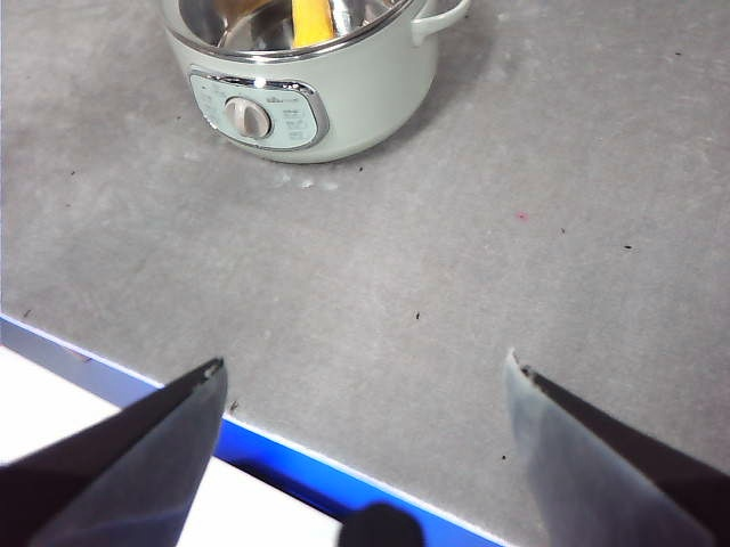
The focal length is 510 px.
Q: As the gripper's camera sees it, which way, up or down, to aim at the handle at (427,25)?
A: Up
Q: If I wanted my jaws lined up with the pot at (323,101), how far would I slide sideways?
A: 1.6 inches to the left
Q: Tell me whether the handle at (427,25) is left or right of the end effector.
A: Right
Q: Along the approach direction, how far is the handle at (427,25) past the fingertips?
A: 13.2 inches
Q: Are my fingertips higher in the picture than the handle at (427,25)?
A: No
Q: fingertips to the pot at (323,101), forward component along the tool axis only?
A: 12.5 inches
